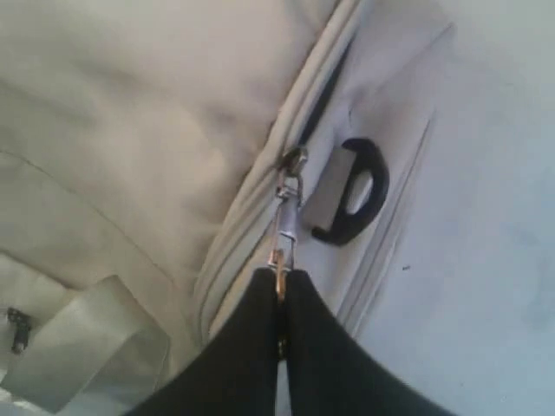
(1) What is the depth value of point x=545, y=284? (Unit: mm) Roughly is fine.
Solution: 373 millimetres
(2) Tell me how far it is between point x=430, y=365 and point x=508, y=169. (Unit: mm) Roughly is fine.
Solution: 181 millimetres
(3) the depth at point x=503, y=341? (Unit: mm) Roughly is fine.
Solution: 371 millimetres
